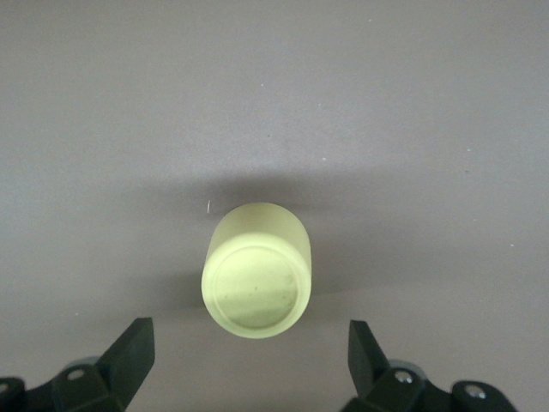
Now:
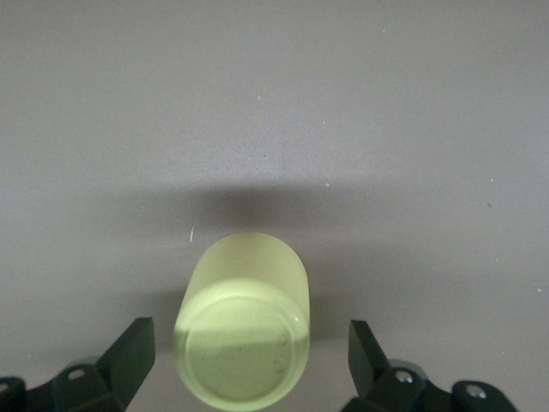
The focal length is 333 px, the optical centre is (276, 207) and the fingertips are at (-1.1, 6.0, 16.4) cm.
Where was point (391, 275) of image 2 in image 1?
[384, 240]
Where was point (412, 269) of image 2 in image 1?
[402, 233]
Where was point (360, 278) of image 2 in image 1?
[357, 244]
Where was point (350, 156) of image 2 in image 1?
[343, 133]
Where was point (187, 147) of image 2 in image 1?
[201, 130]
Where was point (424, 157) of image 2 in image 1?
[408, 131]
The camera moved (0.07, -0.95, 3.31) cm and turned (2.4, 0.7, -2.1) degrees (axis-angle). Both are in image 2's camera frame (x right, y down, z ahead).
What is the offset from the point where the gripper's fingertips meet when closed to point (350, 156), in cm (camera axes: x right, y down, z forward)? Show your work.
Same point in image 1: (343, 133)
Lens distortion: small
Corrected for the turn = (343, 133) rotated by (-2.4, -0.7, 2.1) degrees = (341, 150)
Parallax in x = 341 - 350 = -9 px, too small to triangulate
Depth: about 21.4 cm
Right of the camera = (x - centre x) * depth / focal length = (350 - 276) * 21.4 / 333 = 4.8 cm
Down from the camera = (y - centre y) * depth / focal length = (156 - 207) * 21.4 / 333 = -3.3 cm
Offset = (right, down, depth) - fingertips = (4.8, -3.3, 21.4) - (-1.1, 6.0, 16.4) = (5.9, -9.3, 5.0) cm
Between the fingers? no
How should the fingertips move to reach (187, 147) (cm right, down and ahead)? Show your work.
Same point in image 1: (201, 130)
Lens distortion: small
Corrected for the turn = (201, 130) rotated by (-2.4, -0.7, 2.1) degrees = (200, 142)
Parallax in x = 200 - 187 = 13 px
Pixels from centre = 200 - 276 = -76 px
Depth = (focal length * move right - pixels from centre * move ahead) / parallax = (333 * 0.07 - (-76) * 3.31) / 13 = (23.31 - (-251.56)) / 13 = 274.87 / 13 = 21.1 cm
Right of the camera = (x - centre x) * depth / focal length = (187 - 276) * 21.1 / 333 = -5.6 cm
Down from the camera = (y - centre y) * depth / focal length = (147 - 207) * 21.1 / 333 = -3.8 cm
Offset = (right, down, depth) - fingertips = (-5.6, -3.8, 21.1) - (-1.1, 6.0, 16.4) = (-4.5, -9.8, 4.7) cm
Between the fingers? no
